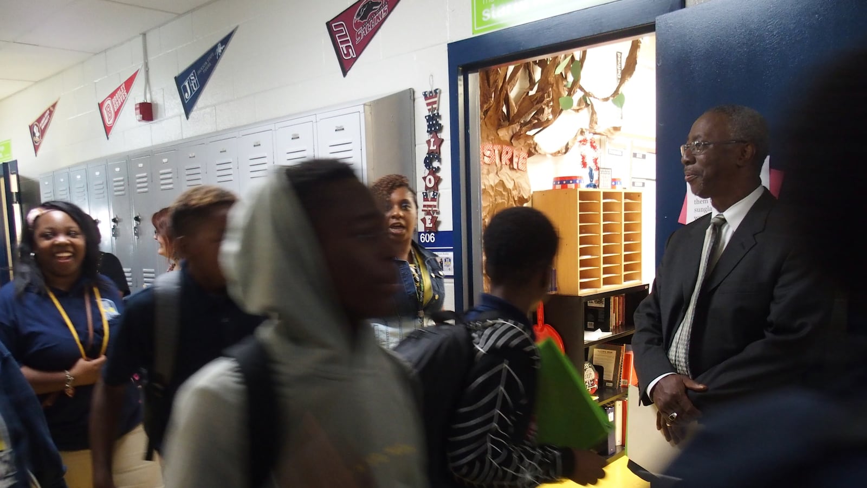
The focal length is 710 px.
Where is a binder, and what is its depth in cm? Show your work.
Pixel: (566, 405)
Opposite edges: (541, 344), (584, 448)
Apparent size = √((584 - 541)² + (448 - 344)²) = 113 px
Physical size ≈ 22.3 cm
Depth = focal length · physical size / apparent size = 710 · 22.3 / 113 = 140.1 cm
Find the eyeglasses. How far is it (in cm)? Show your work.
Pixel: (703, 146)
Opposite edges: (680, 149), (748, 141)
Apparent size = √((748 - 680)² + (149 - 141)²) = 68 px
Physical size ≈ 17.3 cm
Depth = focal length · physical size / apparent size = 710 · 17.3 / 68 = 180.6 cm
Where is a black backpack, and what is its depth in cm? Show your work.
Pixel: (441, 379)
Opposite edges: (433, 487), (446, 312)
Apparent size = √((446 - 433)² + (487 - 312)²) = 175 px
Physical size ≈ 33.5 cm
Depth = focal length · physical size / apparent size = 710 · 33.5 / 175 = 135.9 cm
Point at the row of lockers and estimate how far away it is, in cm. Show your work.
Pixel: (226, 168)
Opposite edges: (41, 200), (411, 119)
Apparent size = √((411 - 41)² + (200 - 119)²) = 379 px
Physical size ≈ 185.5 cm
Depth = focal length · physical size / apparent size = 710 · 185.5 / 379 = 347.5 cm
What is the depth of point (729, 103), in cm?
182.0
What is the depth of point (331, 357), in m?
1.04
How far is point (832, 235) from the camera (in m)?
0.81
